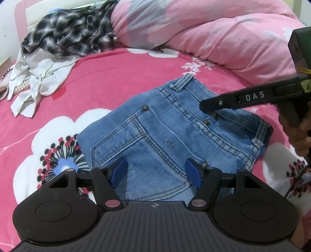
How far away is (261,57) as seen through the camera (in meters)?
0.23

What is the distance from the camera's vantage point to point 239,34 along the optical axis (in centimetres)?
24.5

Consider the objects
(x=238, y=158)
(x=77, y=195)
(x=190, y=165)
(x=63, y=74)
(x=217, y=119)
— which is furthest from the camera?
(x=63, y=74)

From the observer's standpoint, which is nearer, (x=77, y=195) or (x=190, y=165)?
(x=77, y=195)

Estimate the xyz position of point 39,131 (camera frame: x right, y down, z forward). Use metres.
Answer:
(-0.236, 0.009, 0.227)

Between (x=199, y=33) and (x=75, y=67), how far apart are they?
1.295 feet

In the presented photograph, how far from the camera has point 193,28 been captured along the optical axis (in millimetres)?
330

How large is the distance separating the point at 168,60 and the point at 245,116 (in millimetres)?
293

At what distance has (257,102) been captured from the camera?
0.12 m

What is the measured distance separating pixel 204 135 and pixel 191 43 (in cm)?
30.3

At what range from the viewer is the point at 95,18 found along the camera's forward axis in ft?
1.32

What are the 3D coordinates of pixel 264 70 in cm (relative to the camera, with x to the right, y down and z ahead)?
(24.8, -13.1, 24.5)

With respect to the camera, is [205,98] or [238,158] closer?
[238,158]

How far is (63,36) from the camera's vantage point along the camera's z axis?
36.4 centimetres

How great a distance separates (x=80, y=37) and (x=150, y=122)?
484 millimetres

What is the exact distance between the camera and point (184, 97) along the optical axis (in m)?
0.21

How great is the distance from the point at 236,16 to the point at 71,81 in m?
0.48

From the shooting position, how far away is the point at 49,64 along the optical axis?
0.38 meters

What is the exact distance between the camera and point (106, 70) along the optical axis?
361 mm

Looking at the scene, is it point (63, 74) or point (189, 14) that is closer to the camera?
point (189, 14)

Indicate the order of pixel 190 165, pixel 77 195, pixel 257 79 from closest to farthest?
pixel 77 195 < pixel 190 165 < pixel 257 79

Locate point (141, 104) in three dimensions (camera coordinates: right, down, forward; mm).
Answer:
(-20, -31, 198)

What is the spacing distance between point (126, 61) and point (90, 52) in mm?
186
